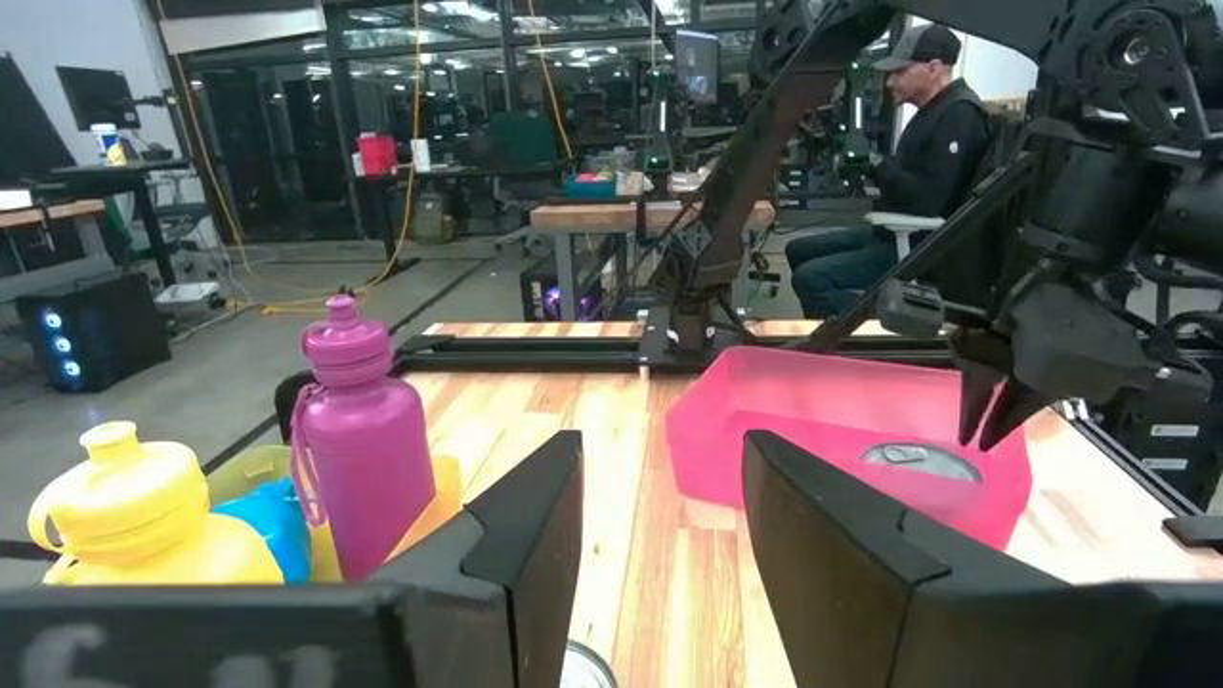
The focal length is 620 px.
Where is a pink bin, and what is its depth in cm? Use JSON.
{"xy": [839, 413], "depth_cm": 60.0}
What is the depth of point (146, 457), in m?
0.237
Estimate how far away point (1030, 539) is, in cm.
43.3
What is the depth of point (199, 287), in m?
3.867
